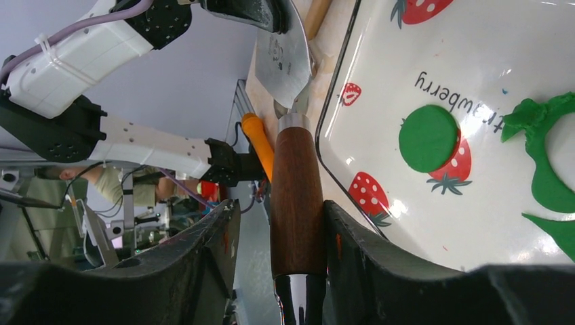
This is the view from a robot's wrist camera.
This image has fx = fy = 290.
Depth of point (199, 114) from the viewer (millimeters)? 883mm
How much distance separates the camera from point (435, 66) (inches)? 11in
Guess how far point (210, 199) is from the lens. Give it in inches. 41in
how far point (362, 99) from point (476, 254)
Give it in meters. 0.21m
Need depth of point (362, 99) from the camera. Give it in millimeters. 369mm
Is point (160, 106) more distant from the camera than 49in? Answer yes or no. no
